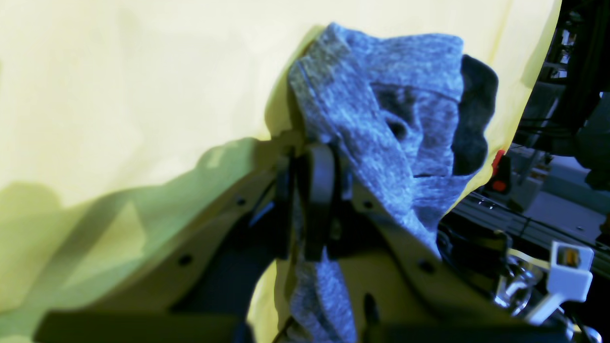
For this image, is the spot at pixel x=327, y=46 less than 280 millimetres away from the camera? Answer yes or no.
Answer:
yes
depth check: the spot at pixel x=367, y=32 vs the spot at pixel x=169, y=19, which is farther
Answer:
Probably the spot at pixel x=367, y=32.
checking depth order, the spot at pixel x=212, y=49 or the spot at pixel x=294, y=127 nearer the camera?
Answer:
The spot at pixel x=212, y=49.
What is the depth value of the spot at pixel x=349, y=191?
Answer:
That's 92 millimetres.
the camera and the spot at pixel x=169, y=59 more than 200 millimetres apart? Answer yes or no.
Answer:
no
